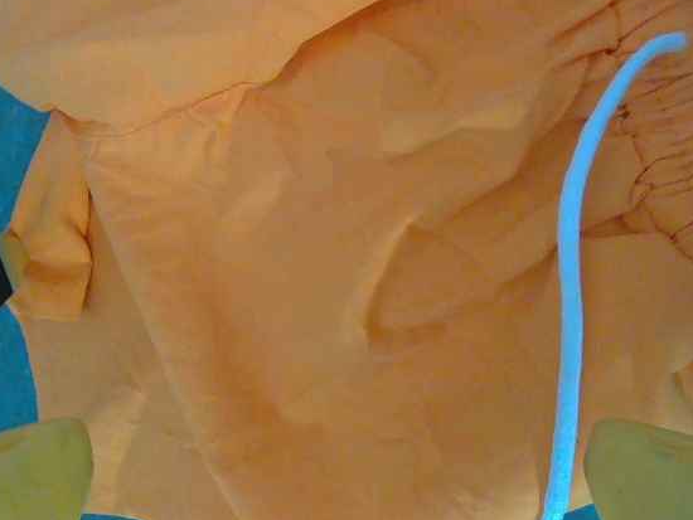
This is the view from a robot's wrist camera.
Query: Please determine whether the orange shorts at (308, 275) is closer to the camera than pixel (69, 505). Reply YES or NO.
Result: NO
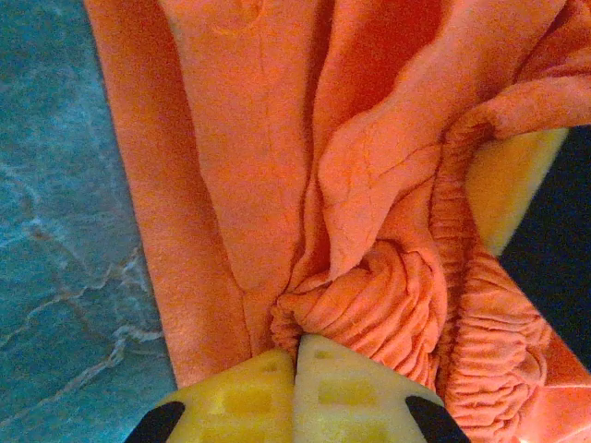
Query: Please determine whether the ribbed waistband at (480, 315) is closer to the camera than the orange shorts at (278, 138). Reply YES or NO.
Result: NO
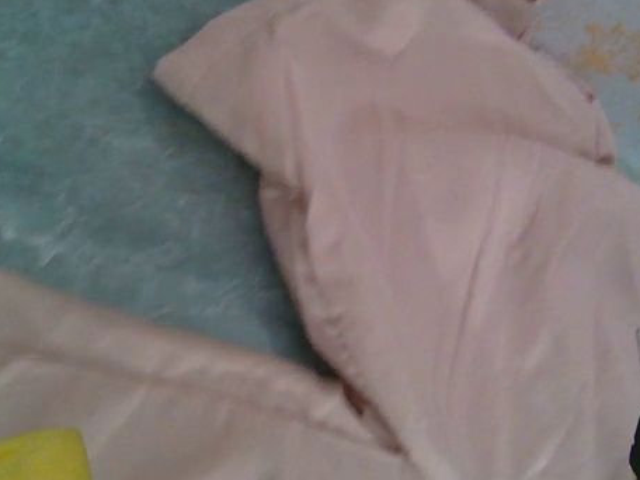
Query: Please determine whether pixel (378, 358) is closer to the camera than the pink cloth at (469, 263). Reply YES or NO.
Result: YES
